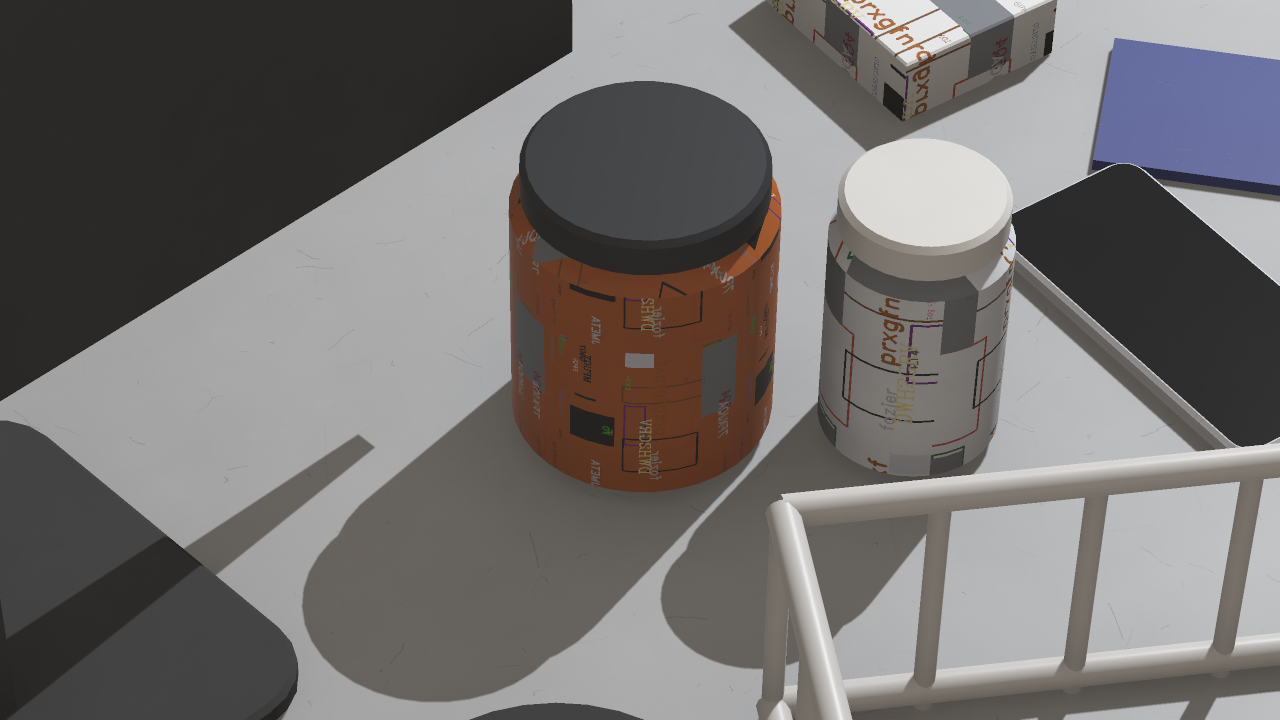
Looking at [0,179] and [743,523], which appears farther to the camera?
[743,523]

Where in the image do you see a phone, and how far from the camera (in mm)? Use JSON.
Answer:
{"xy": [1161, 299], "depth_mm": 1370}

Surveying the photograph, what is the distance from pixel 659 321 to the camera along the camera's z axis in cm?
124.9

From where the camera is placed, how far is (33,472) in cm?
130.1

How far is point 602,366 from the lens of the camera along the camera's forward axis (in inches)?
49.81

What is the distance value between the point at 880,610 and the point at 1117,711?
8.5 centimetres

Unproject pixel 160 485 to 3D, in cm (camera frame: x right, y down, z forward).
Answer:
(-16.0, 4.2, 131.1)

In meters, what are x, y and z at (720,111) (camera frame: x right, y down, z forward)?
(0.026, -0.081, 1.277)

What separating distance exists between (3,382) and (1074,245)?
406 mm

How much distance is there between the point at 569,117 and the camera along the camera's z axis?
1274 mm

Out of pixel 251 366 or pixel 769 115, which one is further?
pixel 769 115

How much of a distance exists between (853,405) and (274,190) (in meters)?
0.209

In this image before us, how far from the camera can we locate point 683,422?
1283mm

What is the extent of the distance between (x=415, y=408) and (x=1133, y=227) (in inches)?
10.50

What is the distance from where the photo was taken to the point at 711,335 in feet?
4.136

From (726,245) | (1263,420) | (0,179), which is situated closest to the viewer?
(0,179)

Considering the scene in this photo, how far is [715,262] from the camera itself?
124.7 cm

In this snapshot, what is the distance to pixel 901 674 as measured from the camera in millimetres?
1240
